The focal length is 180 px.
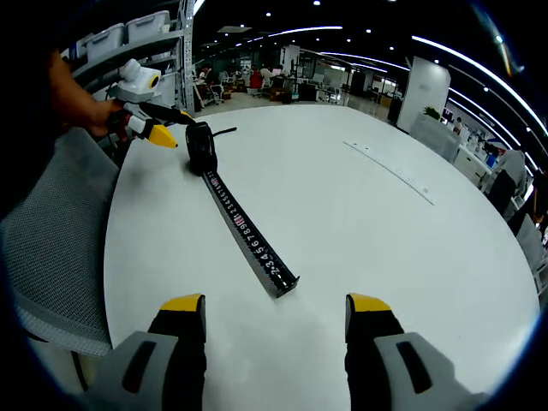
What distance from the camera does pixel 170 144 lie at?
0.712 feet

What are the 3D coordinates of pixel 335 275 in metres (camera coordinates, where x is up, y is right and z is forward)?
(-0.070, 0.064, 0.183)

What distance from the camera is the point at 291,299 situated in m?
0.16

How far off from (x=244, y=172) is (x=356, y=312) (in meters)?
0.28

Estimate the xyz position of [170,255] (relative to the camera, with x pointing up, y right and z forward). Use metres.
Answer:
(-0.052, -0.126, 0.186)

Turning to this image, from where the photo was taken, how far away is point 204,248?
198mm

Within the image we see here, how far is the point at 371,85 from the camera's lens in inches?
165.33

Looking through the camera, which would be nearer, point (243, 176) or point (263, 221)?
point (263, 221)

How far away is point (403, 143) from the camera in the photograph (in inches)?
22.60

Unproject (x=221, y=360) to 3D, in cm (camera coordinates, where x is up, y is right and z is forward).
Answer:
(-13.0, -4.8, 11.4)

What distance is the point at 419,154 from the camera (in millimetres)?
520

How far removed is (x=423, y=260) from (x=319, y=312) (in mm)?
180

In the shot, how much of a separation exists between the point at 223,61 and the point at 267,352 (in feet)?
22.49

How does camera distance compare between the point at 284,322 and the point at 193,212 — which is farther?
the point at 193,212

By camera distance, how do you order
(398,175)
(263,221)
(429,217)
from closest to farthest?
(263,221) < (429,217) < (398,175)

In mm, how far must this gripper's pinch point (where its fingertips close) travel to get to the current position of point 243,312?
54

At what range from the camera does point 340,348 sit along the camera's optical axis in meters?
0.13

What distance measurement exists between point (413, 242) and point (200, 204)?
1.082 feet

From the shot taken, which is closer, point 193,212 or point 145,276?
point 145,276

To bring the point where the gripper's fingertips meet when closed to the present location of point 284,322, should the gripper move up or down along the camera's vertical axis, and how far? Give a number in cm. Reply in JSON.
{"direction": "down", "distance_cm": 4.1}

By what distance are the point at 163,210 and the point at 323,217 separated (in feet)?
0.77

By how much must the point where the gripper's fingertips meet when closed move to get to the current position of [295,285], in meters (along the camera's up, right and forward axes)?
(-0.011, 0.015, 0.043)

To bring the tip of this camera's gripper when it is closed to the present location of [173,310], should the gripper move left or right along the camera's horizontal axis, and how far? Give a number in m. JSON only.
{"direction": "left", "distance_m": 0.059}

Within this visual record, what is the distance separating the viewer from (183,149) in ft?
1.25

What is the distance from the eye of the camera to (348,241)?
21.8cm

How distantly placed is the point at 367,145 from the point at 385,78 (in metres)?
6.06

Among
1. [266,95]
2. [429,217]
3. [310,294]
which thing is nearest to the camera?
[310,294]
